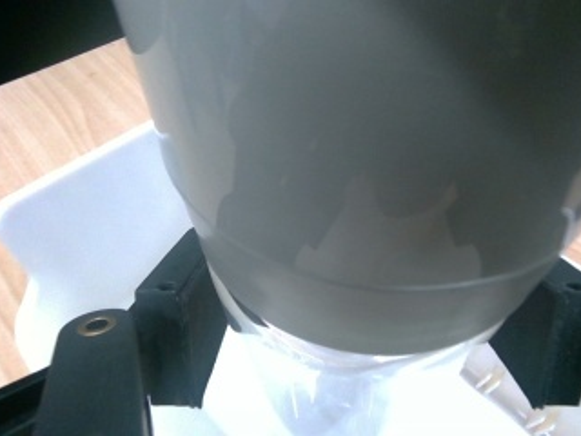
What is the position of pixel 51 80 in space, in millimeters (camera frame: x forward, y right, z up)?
(357, -208, 120)

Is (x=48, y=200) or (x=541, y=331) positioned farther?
(x=48, y=200)

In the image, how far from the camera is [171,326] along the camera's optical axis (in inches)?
2.85

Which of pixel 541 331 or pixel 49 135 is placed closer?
pixel 541 331

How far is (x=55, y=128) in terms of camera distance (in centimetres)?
31.7

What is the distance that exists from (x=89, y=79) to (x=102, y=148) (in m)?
0.24

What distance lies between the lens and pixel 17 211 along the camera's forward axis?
0.15m

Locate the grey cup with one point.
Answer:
(387, 164)

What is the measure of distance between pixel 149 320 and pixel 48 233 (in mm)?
113

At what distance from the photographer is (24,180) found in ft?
0.93

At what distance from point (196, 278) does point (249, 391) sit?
0.13 meters

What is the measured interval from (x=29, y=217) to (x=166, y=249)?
0.07 m

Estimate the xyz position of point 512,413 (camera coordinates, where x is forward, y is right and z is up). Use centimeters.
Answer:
(17.3, 10.2, -9.0)

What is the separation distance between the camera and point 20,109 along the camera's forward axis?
0.33m

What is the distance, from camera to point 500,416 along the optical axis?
17.4cm

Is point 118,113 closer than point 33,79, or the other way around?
point 118,113

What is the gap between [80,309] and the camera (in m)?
0.19

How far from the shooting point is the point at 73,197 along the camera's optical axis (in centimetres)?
16.1
